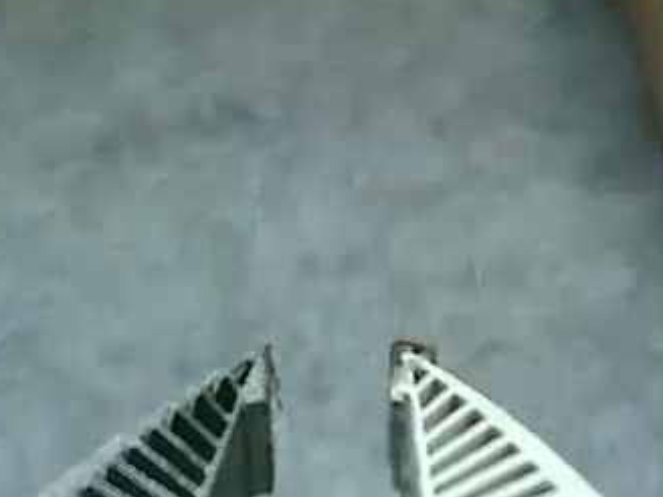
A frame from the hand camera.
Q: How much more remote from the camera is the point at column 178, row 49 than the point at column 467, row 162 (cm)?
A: 4.4
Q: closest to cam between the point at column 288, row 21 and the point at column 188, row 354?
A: point at column 188, row 354
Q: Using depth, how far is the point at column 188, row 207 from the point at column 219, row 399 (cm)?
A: 16.0
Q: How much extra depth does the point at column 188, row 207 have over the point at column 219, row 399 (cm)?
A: 15.4
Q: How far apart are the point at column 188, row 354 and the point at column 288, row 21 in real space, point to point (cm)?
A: 13.6
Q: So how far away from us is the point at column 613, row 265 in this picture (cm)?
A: 25.3
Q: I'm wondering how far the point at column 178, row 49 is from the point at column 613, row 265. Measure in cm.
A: 16.7
